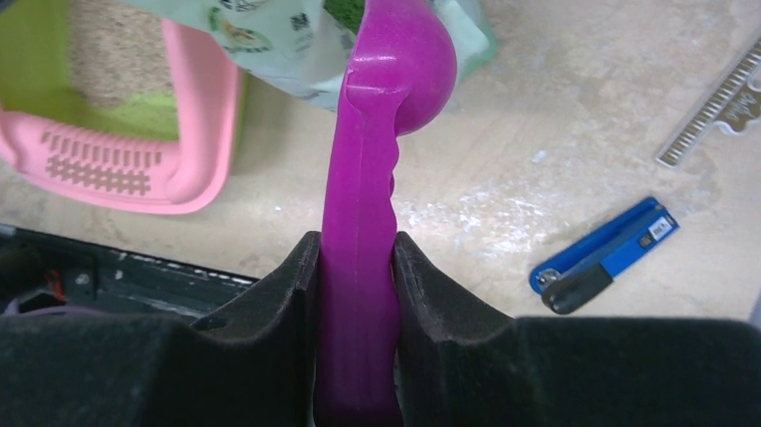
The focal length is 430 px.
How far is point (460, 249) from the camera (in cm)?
48.9
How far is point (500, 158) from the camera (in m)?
0.456
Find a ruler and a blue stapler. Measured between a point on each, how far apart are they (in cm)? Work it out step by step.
Ruler: at (731, 108), depth ≈ 39.8 cm
Blue stapler: at (573, 277), depth ≈ 42.7 cm
Offset across the image ≈ 21.1 cm
Depth offset = 42.7 - 39.8 = 2.9 cm
Total distance = √(offset across the image² + depth offset²) = √(21.1² + 2.9²) = 21.3 cm
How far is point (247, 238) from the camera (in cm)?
53.5
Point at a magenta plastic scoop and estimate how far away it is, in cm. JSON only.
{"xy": [402, 63], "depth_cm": 16.4}
